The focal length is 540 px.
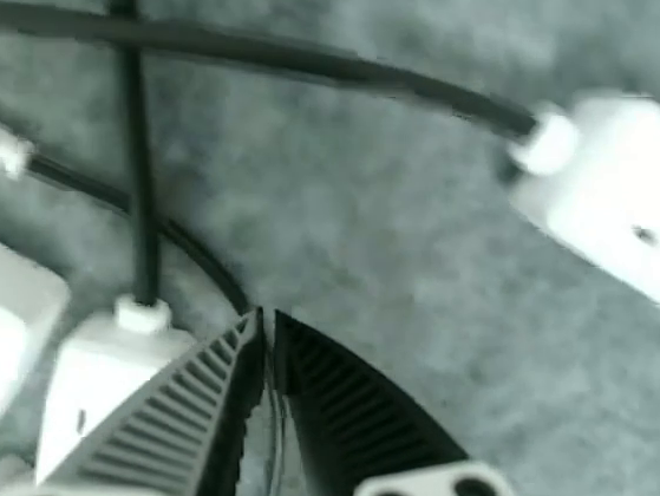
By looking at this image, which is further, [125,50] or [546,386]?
[546,386]

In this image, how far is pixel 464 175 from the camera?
0.333 feet

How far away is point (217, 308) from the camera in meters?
0.114

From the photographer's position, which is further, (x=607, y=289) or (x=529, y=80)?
(x=607, y=289)

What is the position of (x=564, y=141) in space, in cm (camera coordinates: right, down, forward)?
(4.0, -1.8, 9.4)

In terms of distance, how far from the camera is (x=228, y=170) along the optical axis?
99mm

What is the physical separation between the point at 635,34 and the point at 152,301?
0.330ft

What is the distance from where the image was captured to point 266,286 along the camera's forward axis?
11.1 centimetres

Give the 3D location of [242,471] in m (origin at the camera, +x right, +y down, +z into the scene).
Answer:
(-0.022, 0.056, 0.134)

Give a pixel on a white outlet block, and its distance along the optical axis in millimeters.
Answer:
(100, 378), 106 millimeters

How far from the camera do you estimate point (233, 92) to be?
3.65 inches

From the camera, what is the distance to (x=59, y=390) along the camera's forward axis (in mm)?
108

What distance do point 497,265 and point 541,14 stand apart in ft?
0.154

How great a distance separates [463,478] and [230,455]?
40mm

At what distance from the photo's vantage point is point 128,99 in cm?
9.4

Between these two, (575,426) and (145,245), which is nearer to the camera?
(145,245)

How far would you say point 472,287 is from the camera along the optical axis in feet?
0.371

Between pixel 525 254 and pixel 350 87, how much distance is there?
0.162 feet
